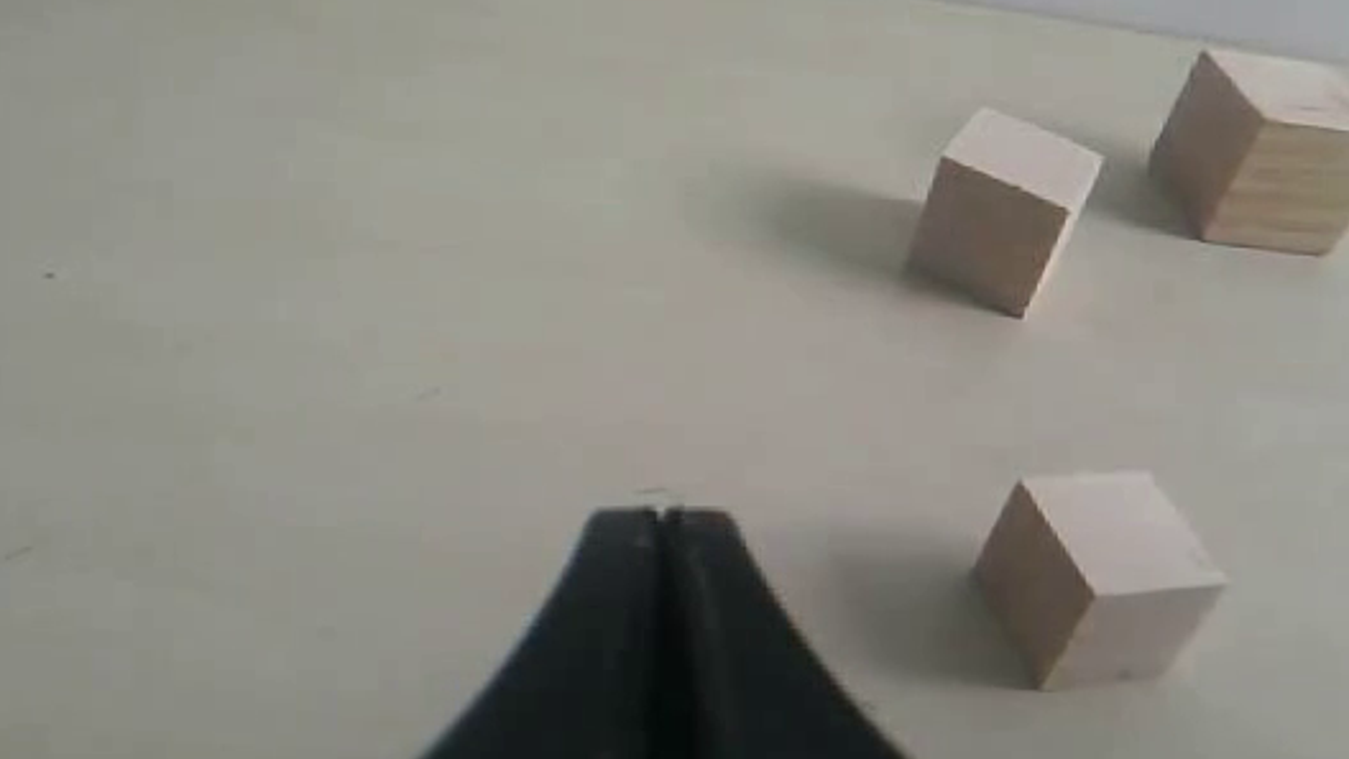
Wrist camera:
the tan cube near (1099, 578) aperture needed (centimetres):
5.4
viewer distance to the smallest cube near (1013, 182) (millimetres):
435
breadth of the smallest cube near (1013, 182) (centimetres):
4.9
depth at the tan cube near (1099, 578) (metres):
0.308
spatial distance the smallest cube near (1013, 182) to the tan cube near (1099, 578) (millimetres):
165
